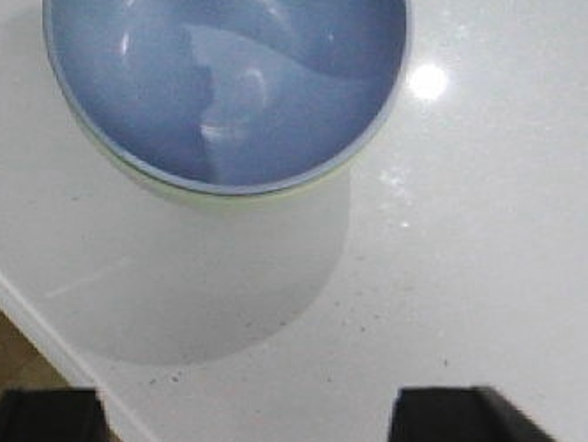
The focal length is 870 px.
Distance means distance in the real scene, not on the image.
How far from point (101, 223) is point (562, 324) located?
0.641ft

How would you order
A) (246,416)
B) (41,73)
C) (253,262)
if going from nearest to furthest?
(246,416) → (253,262) → (41,73)

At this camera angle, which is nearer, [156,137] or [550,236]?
[156,137]

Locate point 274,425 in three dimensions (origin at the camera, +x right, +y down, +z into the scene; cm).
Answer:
(-0.8, 8.0, 34.1)

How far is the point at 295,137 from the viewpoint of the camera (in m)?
0.361

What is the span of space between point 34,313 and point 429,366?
0.532 ft

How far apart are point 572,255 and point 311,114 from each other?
0.411ft

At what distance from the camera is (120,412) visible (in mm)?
338

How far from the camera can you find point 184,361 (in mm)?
347

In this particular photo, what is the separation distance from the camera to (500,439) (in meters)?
0.099

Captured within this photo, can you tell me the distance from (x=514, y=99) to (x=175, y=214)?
0.163 m

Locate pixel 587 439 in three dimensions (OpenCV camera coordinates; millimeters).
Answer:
(113, 85, 349)

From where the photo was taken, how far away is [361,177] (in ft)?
1.257

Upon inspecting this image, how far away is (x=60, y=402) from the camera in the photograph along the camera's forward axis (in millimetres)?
103

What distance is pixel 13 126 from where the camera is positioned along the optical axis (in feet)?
1.244

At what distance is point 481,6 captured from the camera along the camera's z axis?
0.422m

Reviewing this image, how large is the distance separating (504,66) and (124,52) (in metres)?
0.175

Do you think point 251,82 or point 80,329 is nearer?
point 80,329

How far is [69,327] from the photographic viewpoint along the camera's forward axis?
0.349 metres

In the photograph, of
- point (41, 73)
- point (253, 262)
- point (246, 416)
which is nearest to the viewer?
point (246, 416)

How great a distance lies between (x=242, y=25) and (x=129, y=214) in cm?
9.5

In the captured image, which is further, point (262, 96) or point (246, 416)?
point (262, 96)

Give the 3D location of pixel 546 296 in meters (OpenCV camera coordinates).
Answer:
(0.104, 0.031, 0.370)
